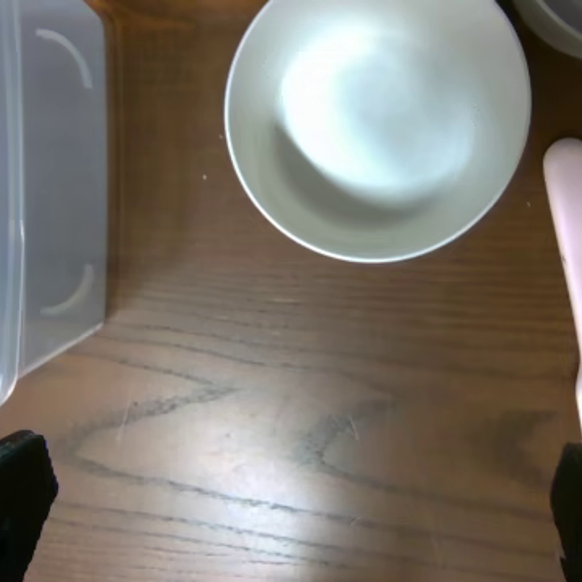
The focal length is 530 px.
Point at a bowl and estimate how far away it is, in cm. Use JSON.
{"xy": [379, 120], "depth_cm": 24.8}
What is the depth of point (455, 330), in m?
0.259
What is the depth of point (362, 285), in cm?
26.1
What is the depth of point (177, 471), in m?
0.286
